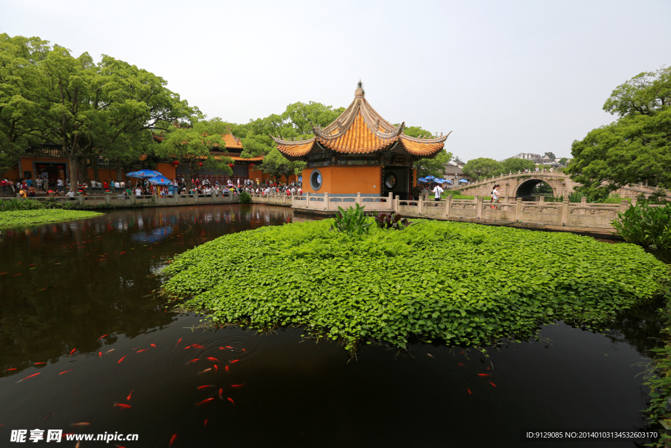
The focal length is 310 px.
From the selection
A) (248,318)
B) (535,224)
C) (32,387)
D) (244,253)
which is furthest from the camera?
(535,224)

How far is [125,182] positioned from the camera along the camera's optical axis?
29.8 meters

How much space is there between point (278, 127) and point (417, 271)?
33.2 metres

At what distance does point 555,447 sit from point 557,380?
3.41 ft

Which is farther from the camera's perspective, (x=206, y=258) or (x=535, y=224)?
(x=535, y=224)

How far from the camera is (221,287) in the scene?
5.55 meters

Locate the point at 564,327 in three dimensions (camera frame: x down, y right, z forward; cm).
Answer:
(151, 335, 454)

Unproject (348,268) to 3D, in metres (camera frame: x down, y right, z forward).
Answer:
(0.84, 0.24, 5.85)

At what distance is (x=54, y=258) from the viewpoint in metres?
8.00

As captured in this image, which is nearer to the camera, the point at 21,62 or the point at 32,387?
the point at 32,387

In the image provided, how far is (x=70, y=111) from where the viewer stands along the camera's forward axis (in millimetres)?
19391

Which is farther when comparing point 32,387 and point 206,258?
point 206,258

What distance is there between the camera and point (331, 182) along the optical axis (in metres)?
18.5

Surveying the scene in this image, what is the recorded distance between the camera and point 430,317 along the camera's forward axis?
168 inches

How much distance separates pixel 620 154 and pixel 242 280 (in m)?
17.8

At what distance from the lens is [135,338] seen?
414 centimetres

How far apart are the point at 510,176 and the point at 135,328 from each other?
46.4m

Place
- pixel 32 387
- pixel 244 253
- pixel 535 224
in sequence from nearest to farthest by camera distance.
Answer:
pixel 32 387
pixel 244 253
pixel 535 224

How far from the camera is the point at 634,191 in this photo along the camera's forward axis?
30359 millimetres

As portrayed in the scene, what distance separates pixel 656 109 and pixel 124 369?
3079 cm

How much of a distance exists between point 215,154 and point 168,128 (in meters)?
4.77

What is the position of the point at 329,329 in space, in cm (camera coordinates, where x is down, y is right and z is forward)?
(147, -8, 433)

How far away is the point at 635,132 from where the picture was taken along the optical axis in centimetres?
1515
